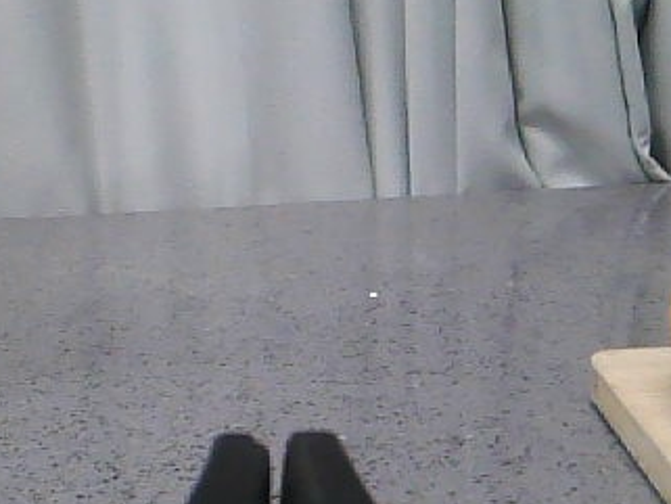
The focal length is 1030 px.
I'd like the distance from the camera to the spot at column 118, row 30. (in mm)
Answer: Roughly 689 mm
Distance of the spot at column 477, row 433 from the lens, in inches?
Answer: Roughly 15.1 in
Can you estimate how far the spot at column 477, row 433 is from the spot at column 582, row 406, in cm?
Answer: Roughly 4.7 cm
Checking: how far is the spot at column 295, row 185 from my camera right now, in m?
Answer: Roughly 0.721 m
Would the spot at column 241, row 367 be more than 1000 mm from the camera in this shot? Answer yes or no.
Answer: No
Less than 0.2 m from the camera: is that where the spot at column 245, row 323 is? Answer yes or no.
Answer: No
